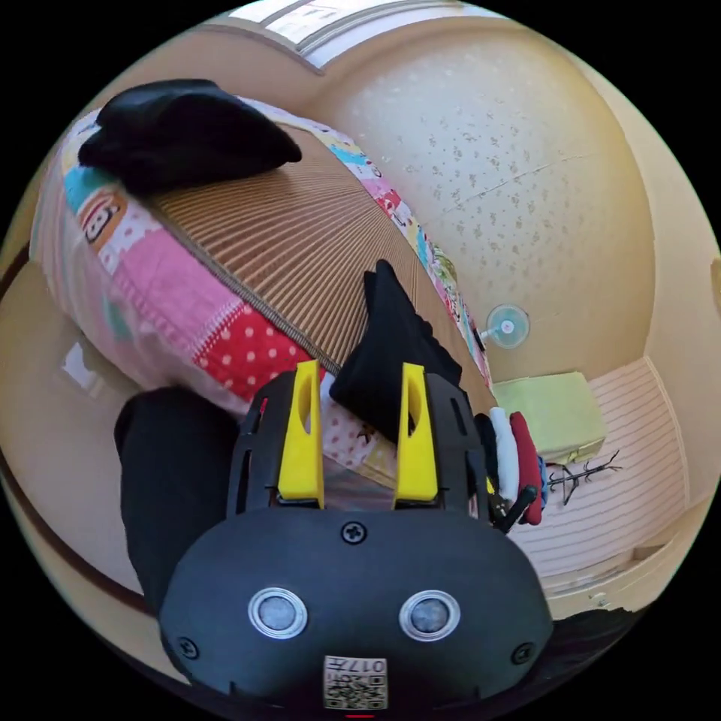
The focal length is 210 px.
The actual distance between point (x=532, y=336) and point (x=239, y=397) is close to 2872 mm.
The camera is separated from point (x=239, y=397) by 215 mm.
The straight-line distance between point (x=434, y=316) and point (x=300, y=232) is 682 mm.
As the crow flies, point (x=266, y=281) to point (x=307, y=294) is 66 mm.
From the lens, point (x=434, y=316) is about 877 mm away.
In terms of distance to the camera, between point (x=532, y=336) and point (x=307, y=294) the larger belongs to point (x=532, y=336).
